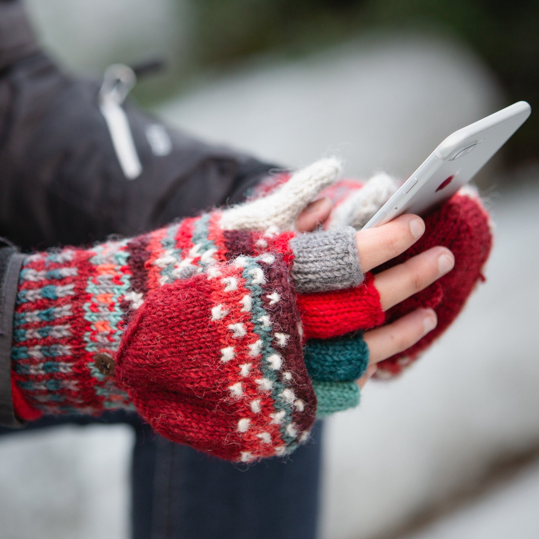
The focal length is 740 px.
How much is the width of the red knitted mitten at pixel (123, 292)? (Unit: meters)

0.123 m.

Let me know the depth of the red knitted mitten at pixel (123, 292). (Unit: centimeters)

43.4 cm.

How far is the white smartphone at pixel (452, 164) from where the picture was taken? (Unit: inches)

15.9 in.

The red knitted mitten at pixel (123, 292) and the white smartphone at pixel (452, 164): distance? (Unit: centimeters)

20.0 cm.

